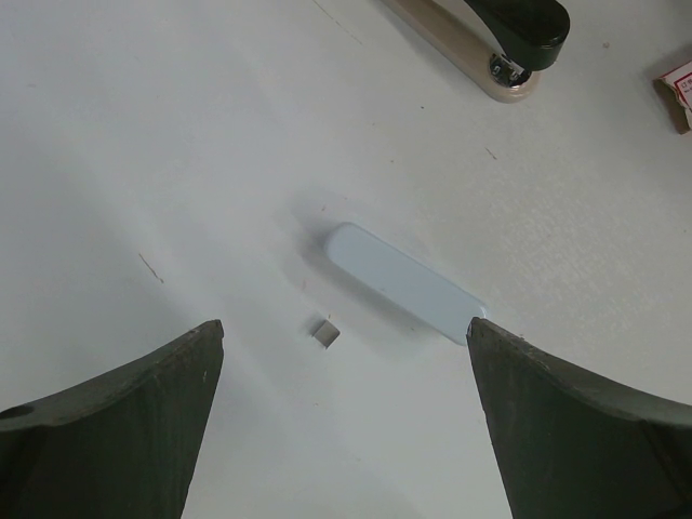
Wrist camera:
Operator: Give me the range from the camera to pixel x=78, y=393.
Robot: 8.3cm
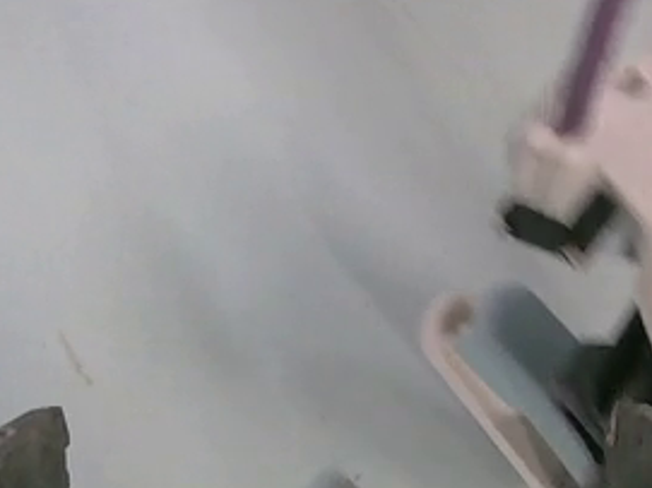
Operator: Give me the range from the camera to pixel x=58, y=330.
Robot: 37.9cm
